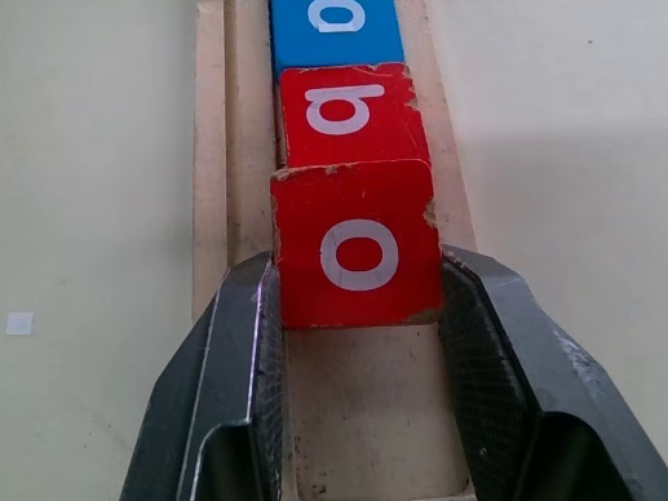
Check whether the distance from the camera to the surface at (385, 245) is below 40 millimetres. no
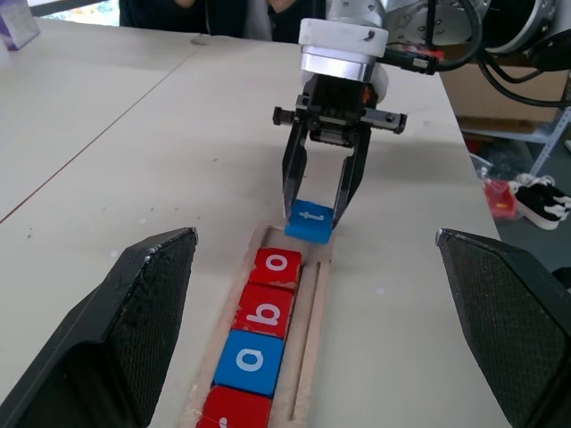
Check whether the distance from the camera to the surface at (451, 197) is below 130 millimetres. no
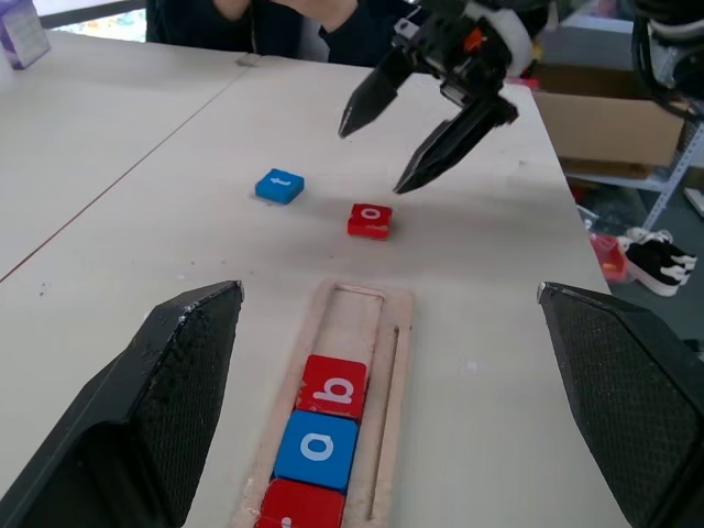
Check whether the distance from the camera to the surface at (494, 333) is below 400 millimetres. yes
